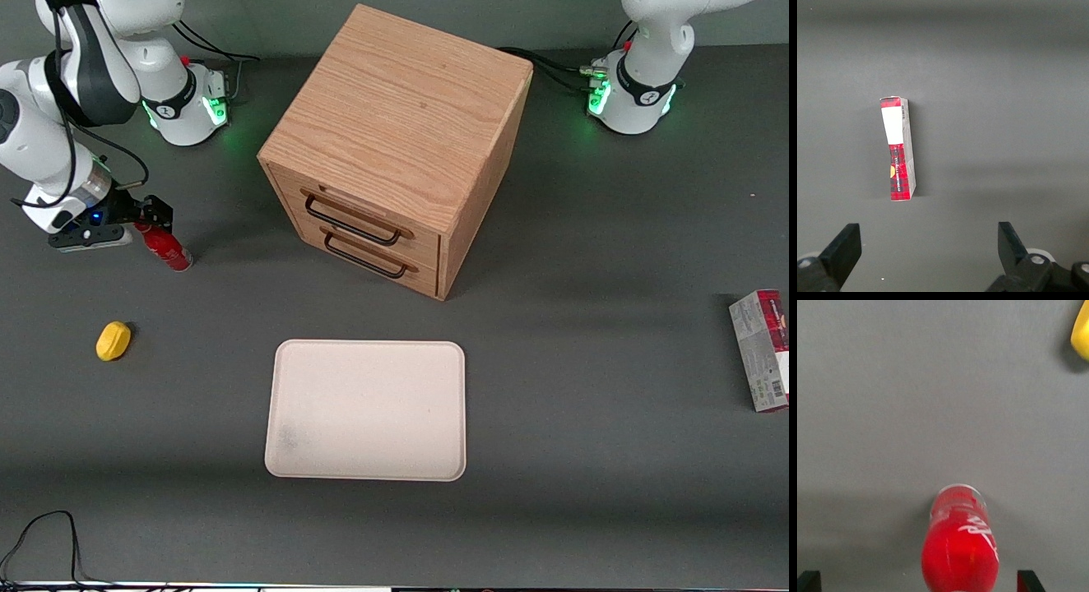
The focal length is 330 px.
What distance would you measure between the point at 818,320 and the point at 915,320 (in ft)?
0.287

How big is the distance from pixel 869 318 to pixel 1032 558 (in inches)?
11.01

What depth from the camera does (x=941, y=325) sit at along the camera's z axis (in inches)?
11.97

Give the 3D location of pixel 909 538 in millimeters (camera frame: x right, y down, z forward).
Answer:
(-34, 94, 330)

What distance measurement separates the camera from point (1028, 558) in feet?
1.091

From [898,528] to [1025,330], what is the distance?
0.731 feet

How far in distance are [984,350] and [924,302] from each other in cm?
6.9

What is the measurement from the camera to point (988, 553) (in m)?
0.192

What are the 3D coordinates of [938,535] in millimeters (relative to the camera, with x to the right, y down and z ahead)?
(-3, 55, 200)

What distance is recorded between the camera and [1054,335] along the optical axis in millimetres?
305

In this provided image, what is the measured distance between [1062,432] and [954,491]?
11.7 centimetres

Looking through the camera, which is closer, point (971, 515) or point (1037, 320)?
point (971, 515)

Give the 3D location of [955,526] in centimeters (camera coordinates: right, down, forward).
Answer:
(0.8, 5.0, 20.3)

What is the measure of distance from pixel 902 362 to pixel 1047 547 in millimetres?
230

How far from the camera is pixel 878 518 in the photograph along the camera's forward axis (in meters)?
0.327

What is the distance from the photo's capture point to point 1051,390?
1.022 ft

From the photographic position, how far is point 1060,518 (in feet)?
1.074

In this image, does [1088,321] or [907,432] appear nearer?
[1088,321]

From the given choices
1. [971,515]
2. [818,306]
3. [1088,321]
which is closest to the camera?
[971,515]

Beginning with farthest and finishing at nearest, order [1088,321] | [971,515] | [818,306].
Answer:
[818,306]
[1088,321]
[971,515]

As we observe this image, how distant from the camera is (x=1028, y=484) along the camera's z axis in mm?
323

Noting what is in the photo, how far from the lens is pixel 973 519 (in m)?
0.217
